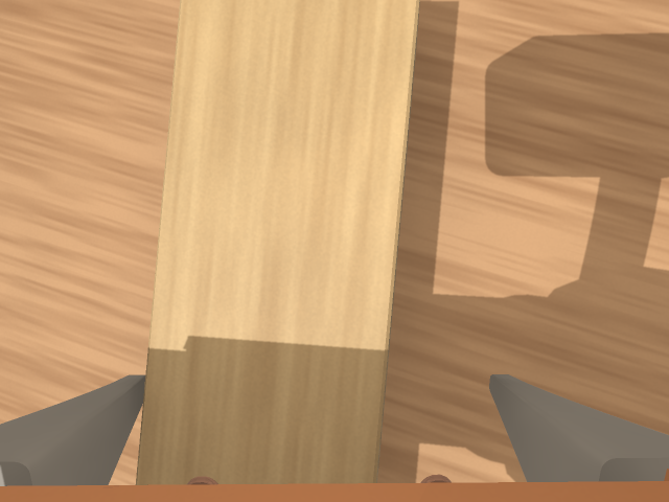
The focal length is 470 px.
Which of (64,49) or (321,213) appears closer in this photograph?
(321,213)

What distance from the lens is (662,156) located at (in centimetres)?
13.3

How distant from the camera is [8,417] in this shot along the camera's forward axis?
0.16 meters

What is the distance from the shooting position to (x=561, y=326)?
13.6 centimetres

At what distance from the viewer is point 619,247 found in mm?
134

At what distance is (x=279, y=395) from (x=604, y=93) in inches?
4.78

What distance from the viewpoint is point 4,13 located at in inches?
6.39

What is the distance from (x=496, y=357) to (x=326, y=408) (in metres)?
0.06

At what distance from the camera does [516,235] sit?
0.14 metres

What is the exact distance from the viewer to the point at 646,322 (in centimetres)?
13.3

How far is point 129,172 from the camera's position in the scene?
15.5cm

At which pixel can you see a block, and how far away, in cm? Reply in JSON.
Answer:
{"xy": [278, 242], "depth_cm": 10.7}

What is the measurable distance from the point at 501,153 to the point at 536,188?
0.047ft

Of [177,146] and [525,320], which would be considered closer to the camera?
[177,146]

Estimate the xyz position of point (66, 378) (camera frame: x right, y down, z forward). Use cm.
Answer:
(-8.9, 4.2, 15.7)

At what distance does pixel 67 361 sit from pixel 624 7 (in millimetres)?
202

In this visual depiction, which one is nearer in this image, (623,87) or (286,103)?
(286,103)

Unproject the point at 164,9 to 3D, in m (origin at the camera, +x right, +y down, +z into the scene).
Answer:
(-0.055, -0.078, 0.154)
